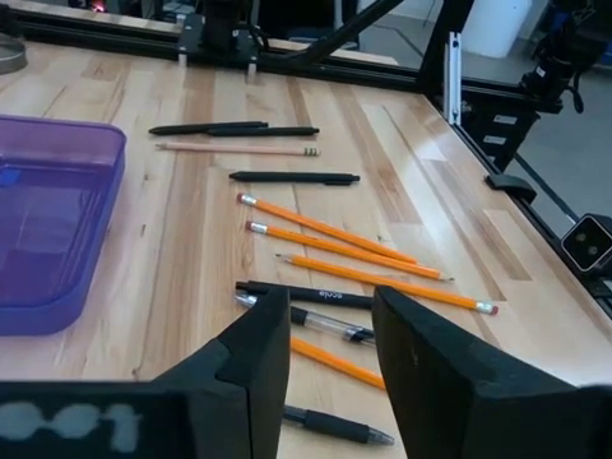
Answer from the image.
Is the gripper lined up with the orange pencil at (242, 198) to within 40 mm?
nope
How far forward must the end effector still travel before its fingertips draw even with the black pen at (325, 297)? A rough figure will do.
18 cm
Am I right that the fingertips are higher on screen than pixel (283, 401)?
yep
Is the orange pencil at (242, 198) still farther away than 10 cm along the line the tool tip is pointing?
yep
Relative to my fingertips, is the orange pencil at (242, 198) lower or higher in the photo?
higher
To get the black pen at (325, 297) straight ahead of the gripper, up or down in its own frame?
down
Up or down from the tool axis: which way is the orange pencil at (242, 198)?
down
